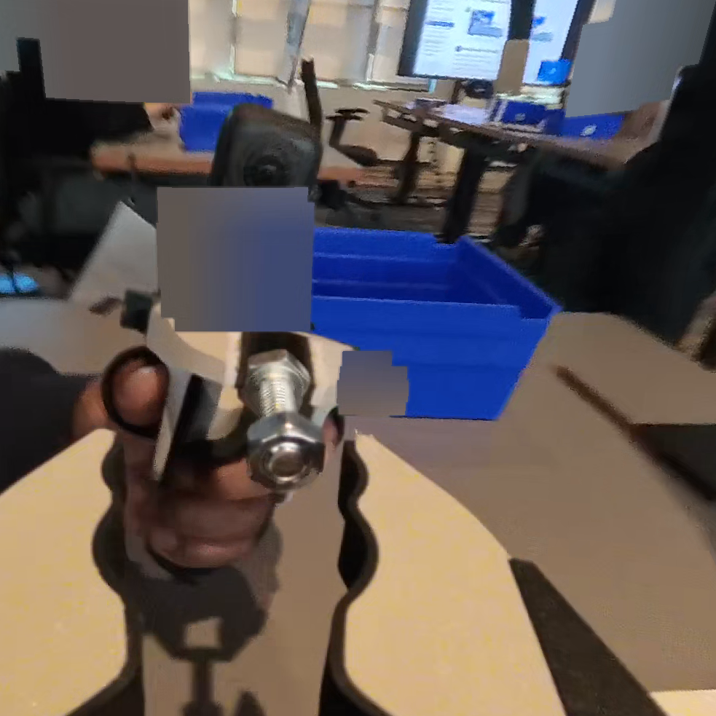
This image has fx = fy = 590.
1. How far do you reckon point (514, 143) is from point (563, 633)?
A. 7.138 meters
B. 3.666 meters
B
2. Who's farther from the camera here, point (511, 683) or point (697, 677)?
A. point (511, 683)
B. point (697, 677)
B
3. Check which of point (508, 714) and point (132, 313) is farther from the camera.
A. point (508, 714)
B. point (132, 313)
B
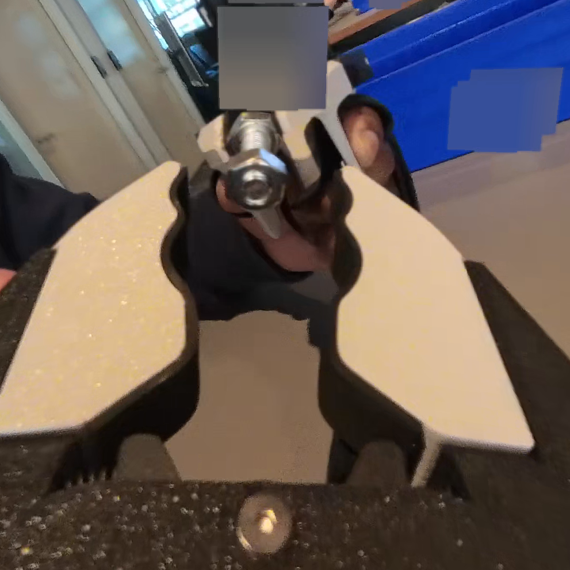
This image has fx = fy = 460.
4. How far do you reckon point (118, 218) is from point (448, 267)?
A. 0.070 meters
B. 0.038 meters
A
5. Who's farther from the camera here, point (52, 72) or point (194, 336)?
A. point (194, 336)
B. point (52, 72)
B
6. Check which of point (118, 218) and point (322, 468) is farther from the camera.
A. point (118, 218)
B. point (322, 468)
B
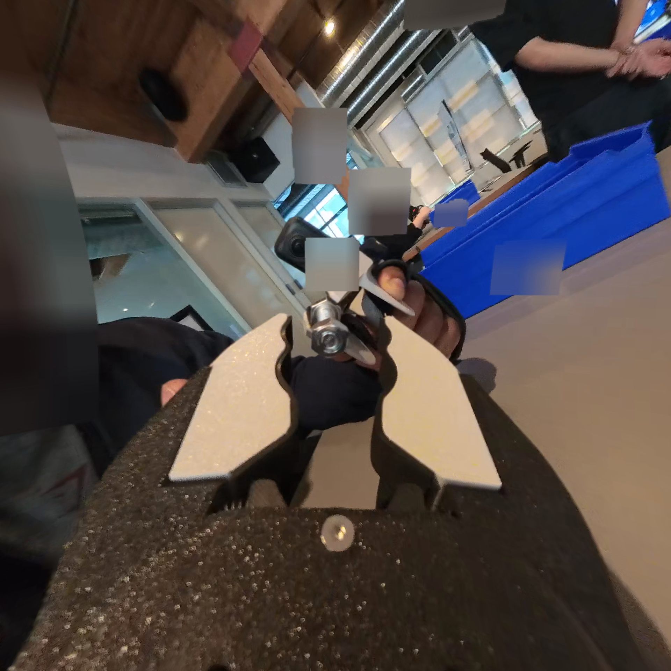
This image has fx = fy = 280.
7. How far do you reckon point (519, 136) is from point (199, 363)?
A. 6.457 meters
B. 12.274 meters
C. 23.333 meters
D. 44.353 meters
A
8. Who's farther from the camera here, point (519, 136) or point (254, 479)?
A. point (254, 479)
B. point (519, 136)
B
9. Check which of point (578, 152) and point (437, 433) is farther from the camera.
A. point (578, 152)
B. point (437, 433)
A
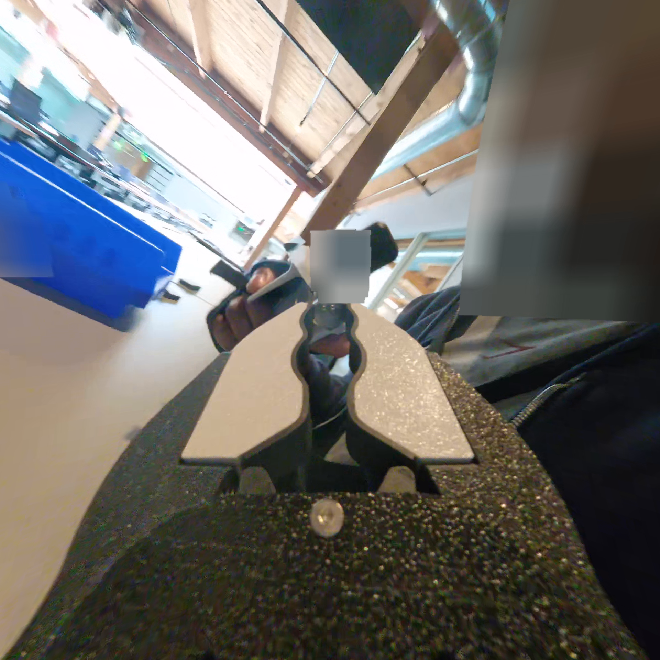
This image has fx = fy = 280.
10. How far do you reckon point (614, 514) is from point (498, 327)?
A. 0.273 meters
B. 0.174 meters
B
11. Who's farther from the camera here, point (240, 295) or point (498, 327)?
A. point (498, 327)
B. point (240, 295)
A
12. Check which of point (152, 57) and point (614, 514) is farther from the camera.
A. point (152, 57)
B. point (614, 514)
A
